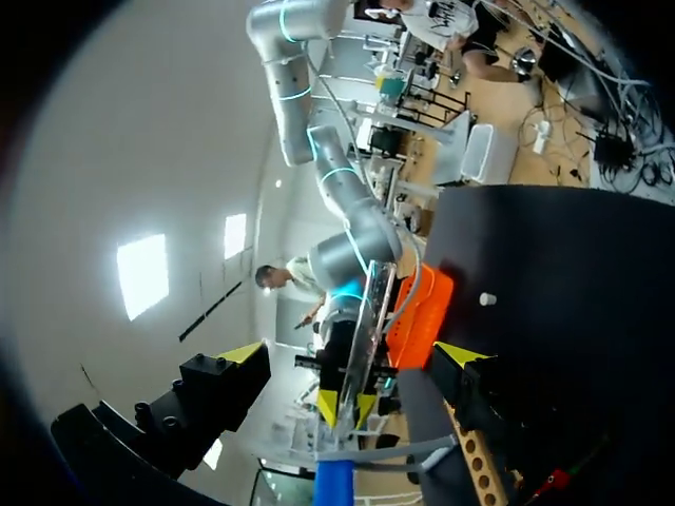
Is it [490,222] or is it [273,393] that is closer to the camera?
[490,222]

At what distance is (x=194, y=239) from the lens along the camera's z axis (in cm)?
205.4

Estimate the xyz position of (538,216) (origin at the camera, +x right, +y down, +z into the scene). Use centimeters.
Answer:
(29.4, -7.4, 24.8)

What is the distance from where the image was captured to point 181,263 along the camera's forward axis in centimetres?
187.2

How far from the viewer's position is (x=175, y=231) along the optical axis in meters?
1.691

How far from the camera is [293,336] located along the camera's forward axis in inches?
246.10

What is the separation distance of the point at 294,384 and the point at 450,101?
6.535 meters

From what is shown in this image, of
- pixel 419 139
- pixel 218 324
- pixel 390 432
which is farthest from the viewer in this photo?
pixel 419 139

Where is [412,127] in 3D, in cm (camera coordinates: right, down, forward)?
(68.2, -145.7, 198.9)

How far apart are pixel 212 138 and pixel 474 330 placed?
2.770m

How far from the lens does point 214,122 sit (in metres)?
1.781

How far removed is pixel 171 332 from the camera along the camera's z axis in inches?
67.08

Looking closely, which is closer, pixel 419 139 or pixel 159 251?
pixel 159 251

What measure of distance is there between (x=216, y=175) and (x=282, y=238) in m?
3.181

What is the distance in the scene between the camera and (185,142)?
145.7 centimetres

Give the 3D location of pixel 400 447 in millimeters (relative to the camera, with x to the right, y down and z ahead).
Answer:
(99, 353, 315)

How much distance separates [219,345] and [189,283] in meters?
1.320

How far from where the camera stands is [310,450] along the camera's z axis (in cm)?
327.8

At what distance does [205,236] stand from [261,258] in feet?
6.336

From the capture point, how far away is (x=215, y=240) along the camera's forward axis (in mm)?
2535

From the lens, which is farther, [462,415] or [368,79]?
[368,79]

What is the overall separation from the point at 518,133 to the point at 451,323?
1.526 meters

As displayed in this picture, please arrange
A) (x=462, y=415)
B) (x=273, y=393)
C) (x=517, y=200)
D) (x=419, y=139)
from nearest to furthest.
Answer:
(x=462, y=415), (x=517, y=200), (x=419, y=139), (x=273, y=393)
